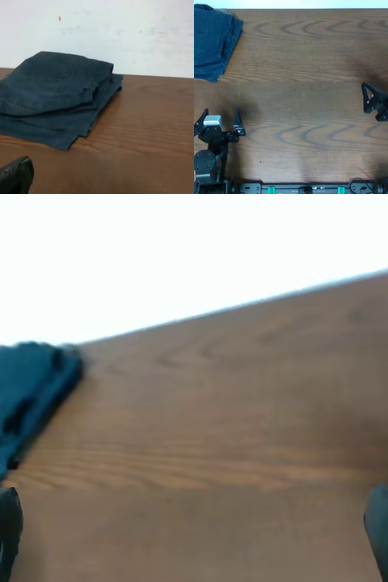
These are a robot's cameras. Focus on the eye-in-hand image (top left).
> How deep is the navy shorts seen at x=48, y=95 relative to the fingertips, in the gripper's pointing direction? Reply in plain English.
Around 27.2cm forward.
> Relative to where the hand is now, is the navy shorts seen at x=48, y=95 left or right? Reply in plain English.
The answer is left.
